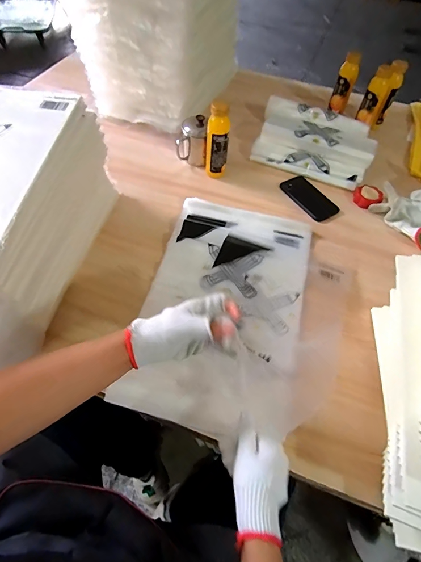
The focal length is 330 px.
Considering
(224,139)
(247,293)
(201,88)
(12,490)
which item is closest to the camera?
(12,490)

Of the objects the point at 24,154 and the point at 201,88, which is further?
the point at 201,88

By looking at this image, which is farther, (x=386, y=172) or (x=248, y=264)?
(x=386, y=172)

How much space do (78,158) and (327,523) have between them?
4.323ft

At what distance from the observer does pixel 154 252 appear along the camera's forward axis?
692mm

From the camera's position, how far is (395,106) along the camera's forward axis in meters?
1.07

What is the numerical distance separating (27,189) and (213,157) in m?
0.46

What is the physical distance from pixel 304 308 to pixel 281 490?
33.3cm

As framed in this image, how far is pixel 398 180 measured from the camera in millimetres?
842

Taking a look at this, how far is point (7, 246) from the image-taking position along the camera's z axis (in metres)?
0.40

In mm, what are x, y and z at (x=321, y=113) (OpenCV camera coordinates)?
(304, -459, 904)

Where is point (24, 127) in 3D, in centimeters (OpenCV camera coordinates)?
(-28.2, -23.2, 49.8)

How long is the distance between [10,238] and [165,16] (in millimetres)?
617

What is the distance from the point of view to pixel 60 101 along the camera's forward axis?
553 mm

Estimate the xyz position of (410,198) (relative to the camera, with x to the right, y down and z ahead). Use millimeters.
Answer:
(478, -197, 788)

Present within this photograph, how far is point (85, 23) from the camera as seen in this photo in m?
0.74

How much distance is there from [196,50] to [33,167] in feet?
1.95

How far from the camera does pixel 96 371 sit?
0.37 metres

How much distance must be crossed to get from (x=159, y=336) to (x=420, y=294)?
1.122 feet

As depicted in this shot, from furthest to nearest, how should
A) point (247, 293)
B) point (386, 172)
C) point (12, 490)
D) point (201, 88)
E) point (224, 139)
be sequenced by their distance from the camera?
1. point (201, 88)
2. point (386, 172)
3. point (224, 139)
4. point (247, 293)
5. point (12, 490)

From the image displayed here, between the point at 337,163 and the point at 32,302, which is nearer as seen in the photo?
the point at 32,302

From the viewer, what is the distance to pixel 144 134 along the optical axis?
91.1 centimetres

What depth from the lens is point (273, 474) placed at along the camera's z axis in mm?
398
